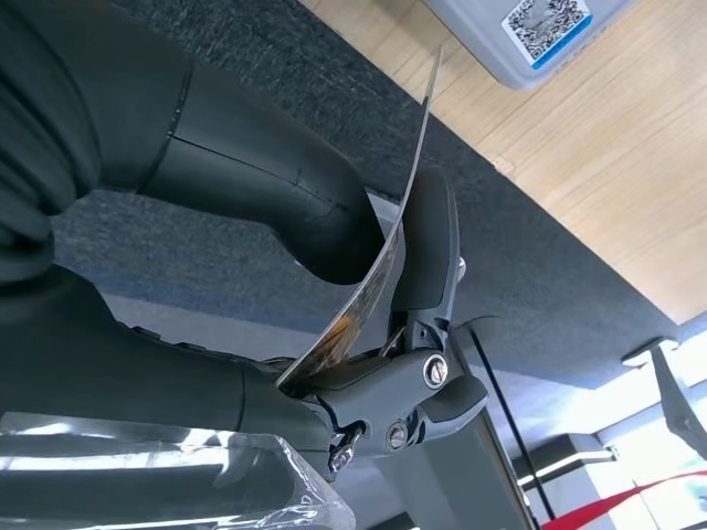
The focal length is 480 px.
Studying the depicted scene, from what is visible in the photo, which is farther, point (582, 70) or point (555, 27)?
point (582, 70)

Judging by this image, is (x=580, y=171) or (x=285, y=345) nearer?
(x=580, y=171)

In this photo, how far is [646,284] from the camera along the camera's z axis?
38.2 centimetres

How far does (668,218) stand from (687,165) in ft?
0.173

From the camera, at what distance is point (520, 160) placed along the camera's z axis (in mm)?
230

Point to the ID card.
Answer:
(381, 248)

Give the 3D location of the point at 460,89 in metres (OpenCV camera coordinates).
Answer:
(0.043, -0.071, 0.191)

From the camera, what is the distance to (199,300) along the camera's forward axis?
1.478m

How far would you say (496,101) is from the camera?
0.200 m

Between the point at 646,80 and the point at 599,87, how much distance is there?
25 mm

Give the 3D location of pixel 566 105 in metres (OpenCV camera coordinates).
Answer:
(0.097, -0.073, 0.210)

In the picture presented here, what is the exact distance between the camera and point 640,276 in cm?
36.9

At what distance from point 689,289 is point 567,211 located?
240 mm

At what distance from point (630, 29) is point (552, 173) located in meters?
0.075

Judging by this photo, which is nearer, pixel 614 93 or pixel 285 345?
pixel 614 93

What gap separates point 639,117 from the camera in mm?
228

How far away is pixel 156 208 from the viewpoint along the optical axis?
1.153 metres

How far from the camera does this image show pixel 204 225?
4.068 feet
